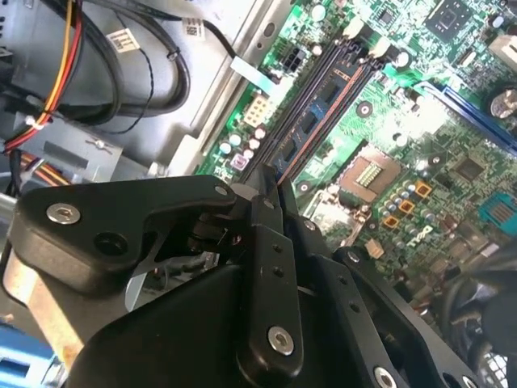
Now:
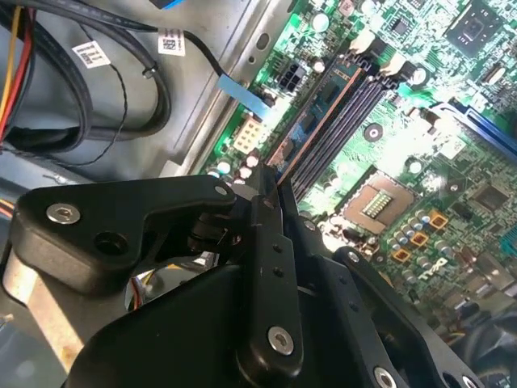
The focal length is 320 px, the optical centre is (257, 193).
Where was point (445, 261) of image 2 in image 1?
[430, 228]
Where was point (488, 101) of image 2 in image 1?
[463, 81]
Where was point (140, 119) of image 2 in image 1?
[163, 96]
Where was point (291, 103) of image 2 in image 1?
[293, 83]
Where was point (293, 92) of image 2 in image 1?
[295, 73]
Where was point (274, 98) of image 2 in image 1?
[279, 78]
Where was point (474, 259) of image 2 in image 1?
[455, 225]
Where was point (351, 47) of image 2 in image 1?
[344, 33]
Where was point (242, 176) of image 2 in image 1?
[251, 147]
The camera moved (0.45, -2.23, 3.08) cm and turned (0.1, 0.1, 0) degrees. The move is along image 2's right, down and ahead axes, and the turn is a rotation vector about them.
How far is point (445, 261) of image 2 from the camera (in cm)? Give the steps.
Match in image 1: (430, 228)
Lens distortion: small
With the camera's turn undone = (430, 228) rotated by (-0.1, -0.1, 0) degrees = (429, 229)
Parallax in y = 229 - 261 = -32 px
Pixels from centre = 229 - 193 = 36 px
Depth = (focal length * move down - pixels from centre * move ahead) / parallax = (320 * (-2.23) - 36 * 3.08) / (-32) = (-713.6 - 110.88) / (-32) = -824.48 / (-32) = 25.8 cm
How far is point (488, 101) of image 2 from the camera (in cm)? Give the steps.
Match in image 1: (463, 81)
Lens distortion: small
With the camera's turn undone = (463, 81) rotated by (-0.1, -0.1, 0) degrees = (462, 82)
Parallax in x = 462 - 488 = -26 px
Pixels from centre = 462 - 257 = 205 px
Depth = (focal length * move right - pixels from centre * move ahead) / parallax = (320 * 0.45 - 205 * 3.08) / (-26) = (144 - 631.4) / (-26) = -487.4 / (-26) = 18.7 cm
